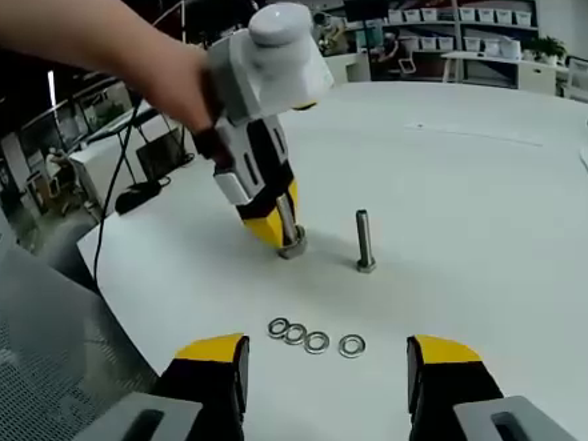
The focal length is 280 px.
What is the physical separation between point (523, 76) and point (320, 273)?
287.6 cm

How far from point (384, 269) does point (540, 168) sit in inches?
12.58

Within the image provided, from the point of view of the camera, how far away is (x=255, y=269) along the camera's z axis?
0.936 ft

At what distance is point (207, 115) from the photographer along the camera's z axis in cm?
18.8

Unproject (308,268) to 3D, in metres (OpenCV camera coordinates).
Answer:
(0.014, 0.046, 0.269)

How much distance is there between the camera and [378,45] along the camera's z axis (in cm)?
341.8

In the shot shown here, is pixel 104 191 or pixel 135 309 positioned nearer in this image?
pixel 135 309

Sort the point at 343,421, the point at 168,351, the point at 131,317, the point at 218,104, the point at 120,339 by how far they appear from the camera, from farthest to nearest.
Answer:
the point at 131,317, the point at 120,339, the point at 168,351, the point at 218,104, the point at 343,421

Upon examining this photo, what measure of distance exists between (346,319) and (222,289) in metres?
0.13

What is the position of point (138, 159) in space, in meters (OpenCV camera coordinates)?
(-1.293, -0.492, 2.027)

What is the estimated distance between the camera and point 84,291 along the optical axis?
1.028ft

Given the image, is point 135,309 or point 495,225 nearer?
point 495,225

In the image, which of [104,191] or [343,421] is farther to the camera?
[104,191]

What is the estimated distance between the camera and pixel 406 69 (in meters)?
3.74

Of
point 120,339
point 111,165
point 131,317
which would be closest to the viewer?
point 120,339

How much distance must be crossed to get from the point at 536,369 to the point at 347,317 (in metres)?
0.16

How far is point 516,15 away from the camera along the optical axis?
2.38 meters

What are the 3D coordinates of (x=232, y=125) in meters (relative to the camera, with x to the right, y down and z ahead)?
(-0.045, -0.068, 0.192)

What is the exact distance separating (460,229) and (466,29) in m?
4.96

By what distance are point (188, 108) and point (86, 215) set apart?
3.44 meters

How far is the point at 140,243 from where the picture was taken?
1.294ft

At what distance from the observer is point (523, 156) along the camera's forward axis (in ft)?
1.10

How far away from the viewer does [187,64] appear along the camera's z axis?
176mm
